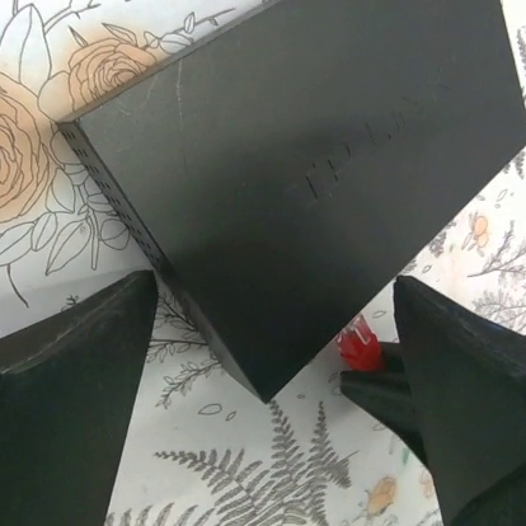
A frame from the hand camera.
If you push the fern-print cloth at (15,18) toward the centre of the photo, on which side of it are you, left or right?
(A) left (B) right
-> (A) left
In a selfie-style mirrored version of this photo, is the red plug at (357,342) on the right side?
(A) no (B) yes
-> (A) no
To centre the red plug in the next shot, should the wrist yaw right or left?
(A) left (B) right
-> (B) right
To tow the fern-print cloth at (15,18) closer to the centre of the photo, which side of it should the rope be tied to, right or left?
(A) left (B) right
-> (B) right
